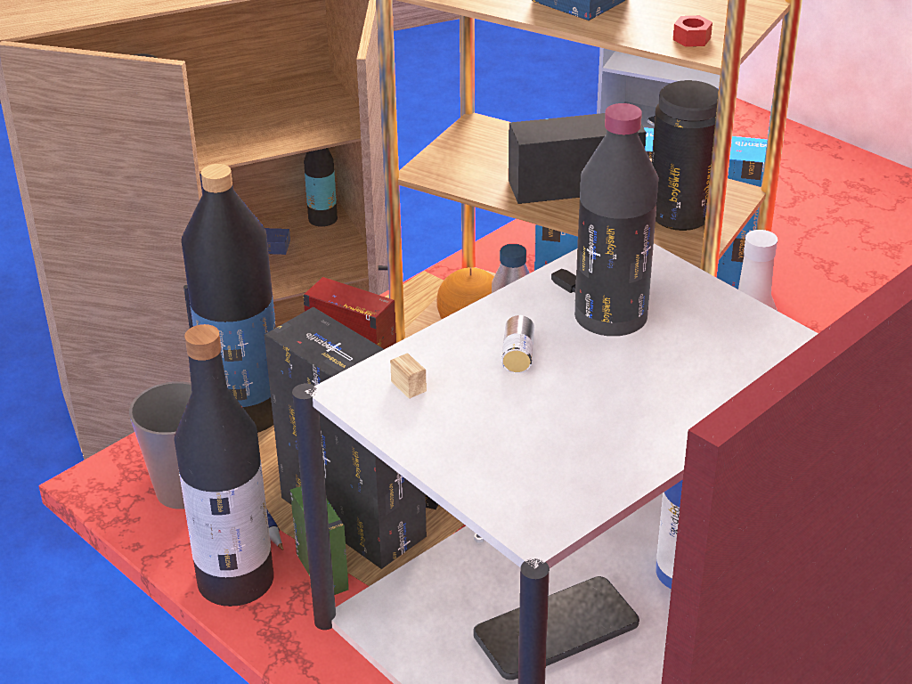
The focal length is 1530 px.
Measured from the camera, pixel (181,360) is 2.73 m away.
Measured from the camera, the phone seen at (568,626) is 1.43 m away.
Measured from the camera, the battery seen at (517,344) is 1.30 m away.
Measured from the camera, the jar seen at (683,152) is 1.53 m away.
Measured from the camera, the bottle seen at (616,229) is 1.29 m away.
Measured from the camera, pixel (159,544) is 1.55 m away.
